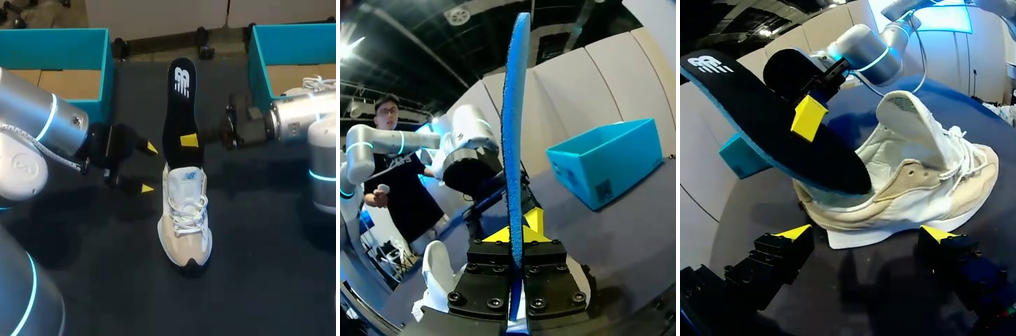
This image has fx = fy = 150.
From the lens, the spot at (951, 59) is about 128.5 cm away.
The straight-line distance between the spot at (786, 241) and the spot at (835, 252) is 13.7 cm.
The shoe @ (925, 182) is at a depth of 11.3 cm.
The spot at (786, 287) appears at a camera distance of 15.7 cm.
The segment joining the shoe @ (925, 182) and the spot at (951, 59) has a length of 238.0 cm.
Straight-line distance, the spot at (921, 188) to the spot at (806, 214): 20.5 cm.
